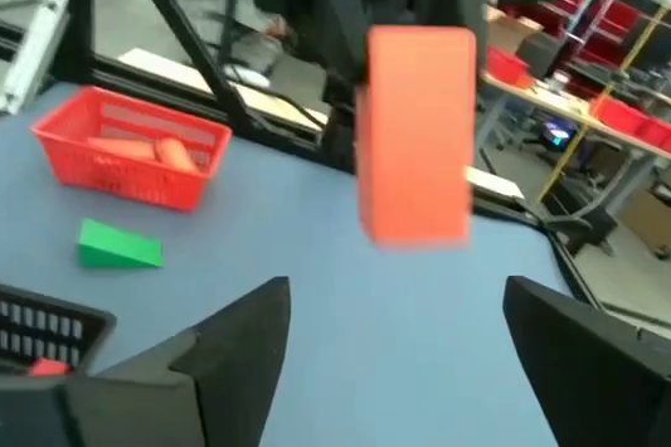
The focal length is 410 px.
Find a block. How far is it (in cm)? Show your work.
Location: (113, 247)
Edges: (78, 242), (161, 246)
Size in the image = √((161 - 78)² + (246 - 242)²) = 83 px
True size ≈ 6.4 cm
Distance from the camera = focal length × true size / size in the image = 410 × 6.4 / 83 = 31.6 cm
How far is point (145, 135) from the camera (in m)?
0.46
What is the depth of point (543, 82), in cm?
247.5
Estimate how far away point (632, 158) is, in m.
2.73
